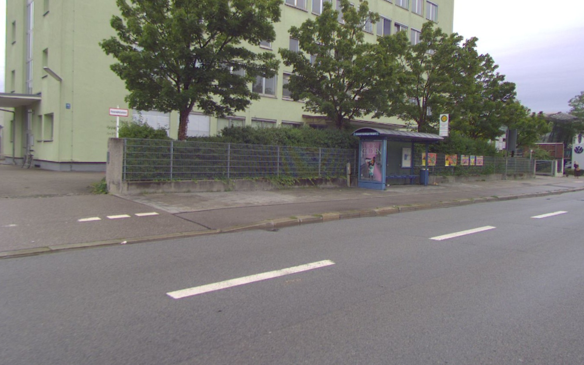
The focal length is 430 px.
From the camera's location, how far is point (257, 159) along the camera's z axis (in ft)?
53.6

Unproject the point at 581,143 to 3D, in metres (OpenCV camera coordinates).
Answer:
(35.02, -4.62, 55.70)

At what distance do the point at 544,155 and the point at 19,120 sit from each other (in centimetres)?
4793

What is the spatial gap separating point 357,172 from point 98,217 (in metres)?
14.1

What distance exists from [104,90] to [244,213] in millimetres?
14522

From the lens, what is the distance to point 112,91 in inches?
848

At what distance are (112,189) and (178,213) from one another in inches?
128

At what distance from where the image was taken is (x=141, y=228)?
8.56 meters

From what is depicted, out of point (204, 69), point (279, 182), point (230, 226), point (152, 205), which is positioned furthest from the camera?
point (279, 182)

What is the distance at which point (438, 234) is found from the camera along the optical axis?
374 inches

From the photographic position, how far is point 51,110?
816 inches

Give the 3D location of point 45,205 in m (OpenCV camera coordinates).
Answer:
(-5.89, 0.55, 9.73)

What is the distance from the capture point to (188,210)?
421 inches

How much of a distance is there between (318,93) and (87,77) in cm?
1177

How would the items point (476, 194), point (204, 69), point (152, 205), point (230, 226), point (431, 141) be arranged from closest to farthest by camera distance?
point (230, 226)
point (152, 205)
point (204, 69)
point (476, 194)
point (431, 141)

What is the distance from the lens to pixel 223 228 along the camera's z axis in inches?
365

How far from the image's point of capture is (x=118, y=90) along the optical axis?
21751 millimetres

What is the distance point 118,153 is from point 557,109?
5458 cm

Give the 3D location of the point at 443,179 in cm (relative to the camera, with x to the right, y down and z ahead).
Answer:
(891, -23, 2637)

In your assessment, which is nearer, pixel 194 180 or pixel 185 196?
pixel 185 196

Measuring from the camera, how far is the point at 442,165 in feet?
88.4

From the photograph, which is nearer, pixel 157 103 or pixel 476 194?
pixel 157 103
